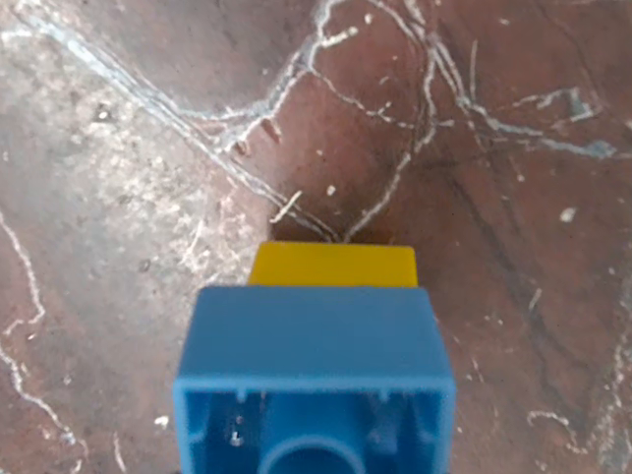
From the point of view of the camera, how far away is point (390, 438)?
8.9 cm

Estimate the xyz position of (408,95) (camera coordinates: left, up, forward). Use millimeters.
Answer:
(-18, 27, 129)

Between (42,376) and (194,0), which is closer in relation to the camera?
(194,0)

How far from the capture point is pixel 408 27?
123mm

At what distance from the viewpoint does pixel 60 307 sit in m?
0.15

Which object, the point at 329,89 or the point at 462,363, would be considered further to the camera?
the point at 462,363

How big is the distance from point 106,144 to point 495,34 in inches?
3.20

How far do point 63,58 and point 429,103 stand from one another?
7.4 centimetres

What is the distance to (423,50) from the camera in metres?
0.12

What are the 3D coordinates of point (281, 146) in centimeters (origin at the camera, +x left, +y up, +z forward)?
(0.7, 1.8, 13.5)

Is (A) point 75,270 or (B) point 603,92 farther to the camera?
(A) point 75,270

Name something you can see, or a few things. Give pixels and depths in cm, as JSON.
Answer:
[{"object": "blue brick", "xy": [314, 367], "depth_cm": 7.7}]

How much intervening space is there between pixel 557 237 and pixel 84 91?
102mm

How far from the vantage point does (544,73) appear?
0.13 m

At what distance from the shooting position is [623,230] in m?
0.14

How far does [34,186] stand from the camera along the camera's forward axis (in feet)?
0.46

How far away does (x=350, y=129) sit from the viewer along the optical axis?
0.13 meters

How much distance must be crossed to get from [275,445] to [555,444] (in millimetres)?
106
